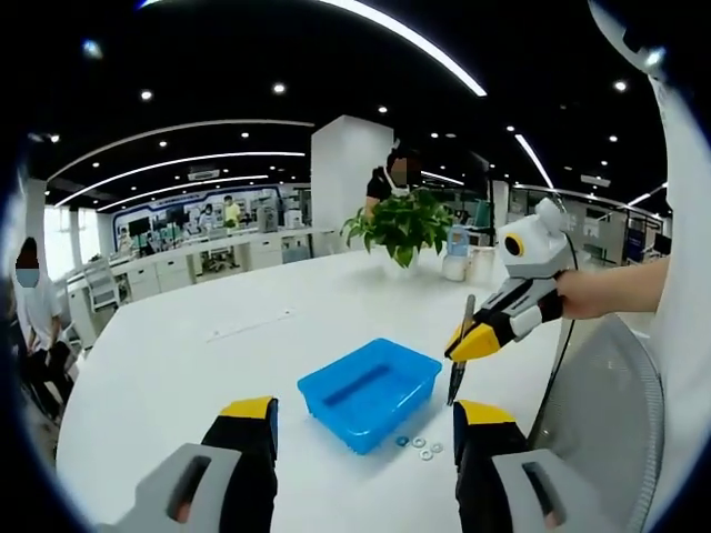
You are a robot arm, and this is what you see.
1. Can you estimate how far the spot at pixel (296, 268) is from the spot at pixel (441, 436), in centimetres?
96.2
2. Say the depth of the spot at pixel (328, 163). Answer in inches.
116.3
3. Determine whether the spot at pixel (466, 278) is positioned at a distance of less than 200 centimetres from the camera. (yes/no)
yes
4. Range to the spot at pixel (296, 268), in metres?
1.055
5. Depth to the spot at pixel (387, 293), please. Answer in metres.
0.725
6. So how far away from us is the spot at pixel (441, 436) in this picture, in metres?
0.242
